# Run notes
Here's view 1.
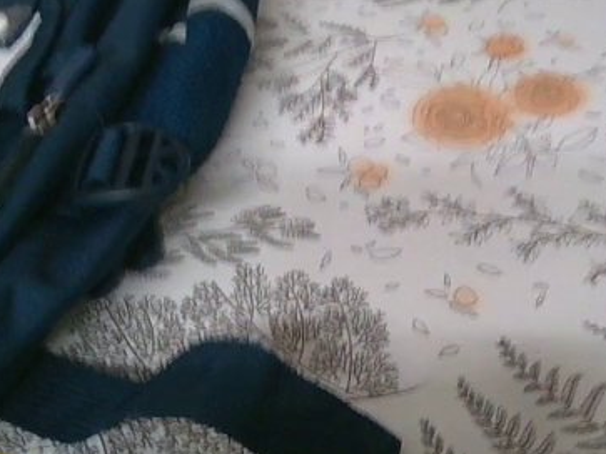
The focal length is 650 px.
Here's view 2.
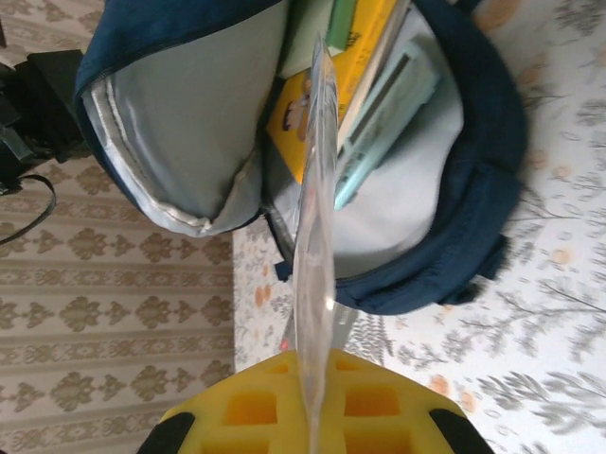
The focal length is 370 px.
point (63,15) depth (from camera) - 0.620 m
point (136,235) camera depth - 0.807 m
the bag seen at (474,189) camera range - 0.246 m
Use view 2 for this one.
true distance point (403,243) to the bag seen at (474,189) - 0.080 m
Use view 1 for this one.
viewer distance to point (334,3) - 0.338 m
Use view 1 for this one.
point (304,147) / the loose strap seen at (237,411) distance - 0.139 m
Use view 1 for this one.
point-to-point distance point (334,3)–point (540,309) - 0.202 m
